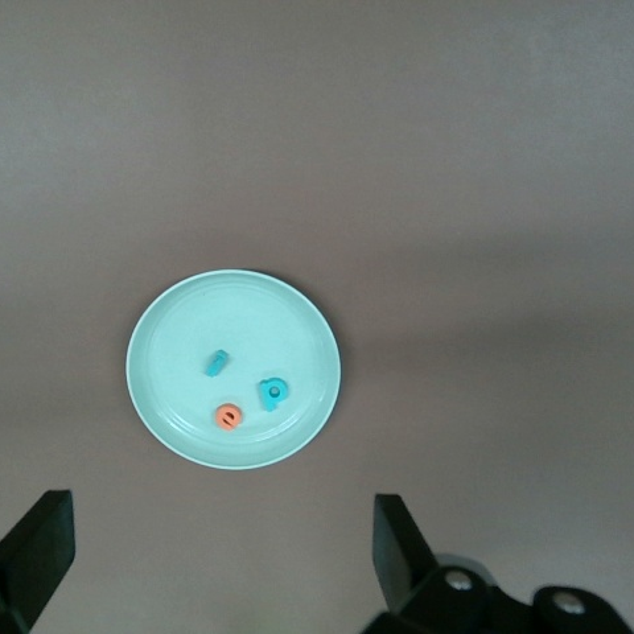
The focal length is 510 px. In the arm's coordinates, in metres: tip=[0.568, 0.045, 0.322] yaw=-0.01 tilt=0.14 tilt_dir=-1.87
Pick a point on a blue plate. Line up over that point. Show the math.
Blue plate: at (242, 313)
Going straight down, the gripper lands at: (261, 296)
Error right in the picture ~ -0.018 m
Error up in the picture ~ -0.017 m
Picture right, in the arm's axes = (cos(yaw), sin(yaw)) = (cos(-0.01), sin(-0.01)) = (1.000, -0.010)
Picture up, in the arm's axes = (-sin(yaw), cos(yaw)) = (0.010, 1.000)
Move = error right * picture right + error up * picture up = -0.018 * (1.000, -0.010) + (-0.017) * (0.010, 1.000) = (-0.018, -0.017) m
New position = tip + move = (0.568, 0.045) + (-0.018, -0.017) = (0.550, 0.028) m
Distance to move = sqrt((-0.018)**2 + (-0.017)**2) = 0.025 m
Lined up already (within 0.02 m)? 0.025 >= 0.02, so no
